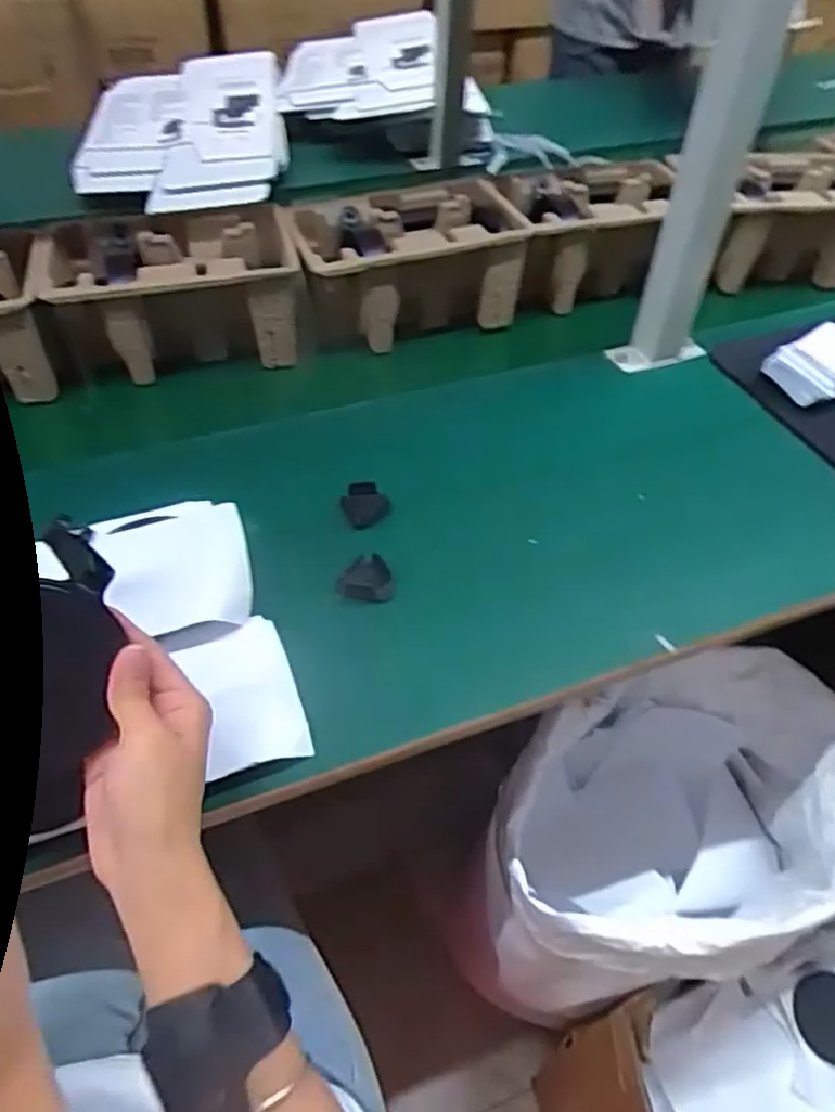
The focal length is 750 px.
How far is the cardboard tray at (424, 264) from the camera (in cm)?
77.6
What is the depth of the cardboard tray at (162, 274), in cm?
73.8
